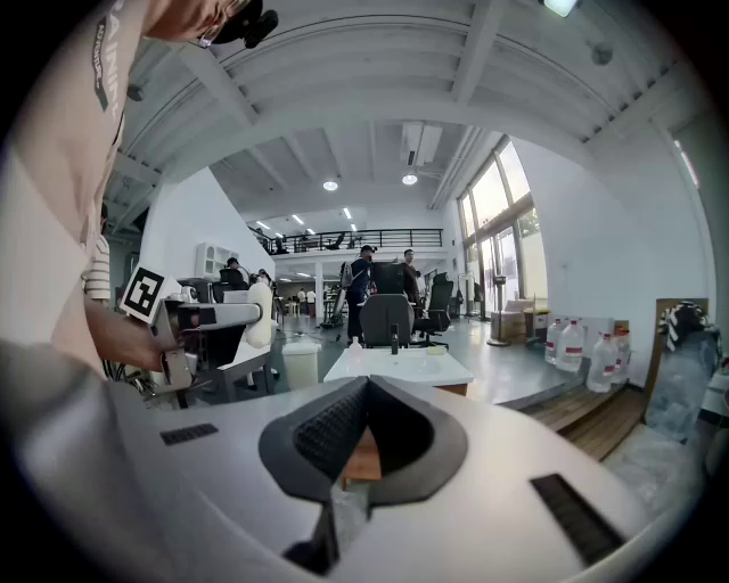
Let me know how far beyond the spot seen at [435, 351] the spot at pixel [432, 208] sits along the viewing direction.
5.76 meters

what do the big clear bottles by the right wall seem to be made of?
they look like they're made of clear plastic.

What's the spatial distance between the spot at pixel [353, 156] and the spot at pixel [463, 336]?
6.76 meters

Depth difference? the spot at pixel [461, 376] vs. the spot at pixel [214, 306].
0.45 meters

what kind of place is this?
it looks like a big open workspace with white walls, a high ceiling and an upper level with a railing.

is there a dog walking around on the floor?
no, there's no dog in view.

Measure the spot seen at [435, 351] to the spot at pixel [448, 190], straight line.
6.57 meters

